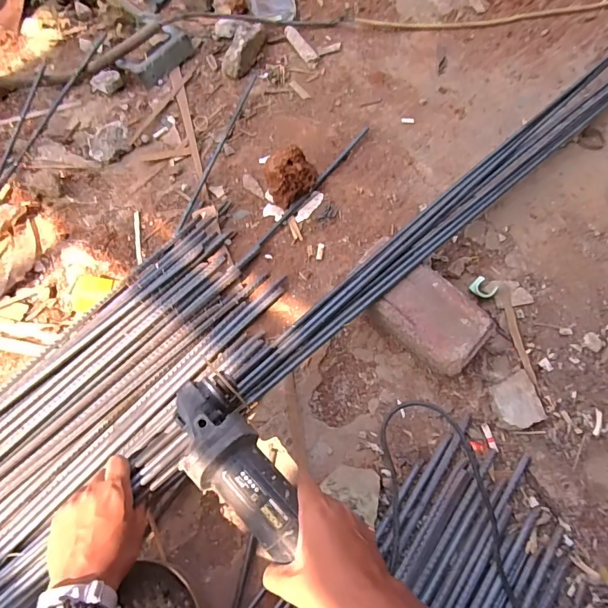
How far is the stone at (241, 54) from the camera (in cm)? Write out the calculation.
Edge pixels: (256, 24), (230, 78)
Real size ≈ 11.2 cm
Size in the image = √((256 - 230)² + (78 - 24)²) = 60 px
Focal length ≈ 430 px
Depth = focal length × real size / size in the image = 430 × 11.2 / 60 = 80.3 cm
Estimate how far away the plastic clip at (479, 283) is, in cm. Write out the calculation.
Edge pixels: (472, 281), (494, 296)
Real size ≈ 3.8 cm
Size in the image = √((494 - 472)² + (296 - 281)²) = 27 px
Depth = focal length × real size / size in the image = 430 × 3.8 / 27 = 60.5 cm
